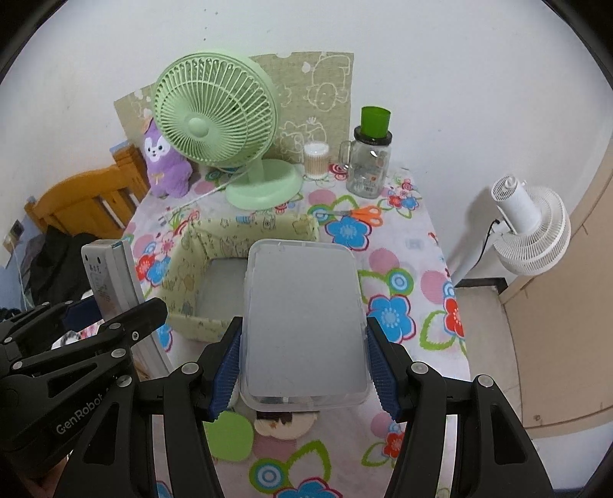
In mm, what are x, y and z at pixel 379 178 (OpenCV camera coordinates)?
(147, -164, 428)

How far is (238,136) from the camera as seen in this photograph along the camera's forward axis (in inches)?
11.64

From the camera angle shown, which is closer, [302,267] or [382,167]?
[302,267]

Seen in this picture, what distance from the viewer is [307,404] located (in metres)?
0.089

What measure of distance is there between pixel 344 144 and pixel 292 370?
452 millimetres

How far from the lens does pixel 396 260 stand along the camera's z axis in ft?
1.277

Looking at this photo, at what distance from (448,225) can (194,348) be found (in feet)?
2.767

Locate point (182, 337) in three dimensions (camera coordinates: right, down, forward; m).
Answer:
(-0.194, 0.119, 0.325)

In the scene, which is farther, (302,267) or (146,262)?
(146,262)

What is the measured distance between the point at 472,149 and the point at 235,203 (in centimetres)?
64.6

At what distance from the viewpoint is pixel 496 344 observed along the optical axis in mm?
932

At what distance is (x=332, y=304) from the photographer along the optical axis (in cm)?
10.8

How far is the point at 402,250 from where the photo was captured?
0.400 meters

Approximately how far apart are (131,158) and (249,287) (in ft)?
2.107

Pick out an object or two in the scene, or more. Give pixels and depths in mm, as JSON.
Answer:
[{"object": "storage bin", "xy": [245, 226], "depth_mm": 326}, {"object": "remote control", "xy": [111, 280], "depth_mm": 100}, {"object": "frosted plastic box", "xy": [305, 326], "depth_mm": 102}]

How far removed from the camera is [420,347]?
0.301 m

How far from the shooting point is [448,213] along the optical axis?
26.99 inches

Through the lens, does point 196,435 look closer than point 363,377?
Yes
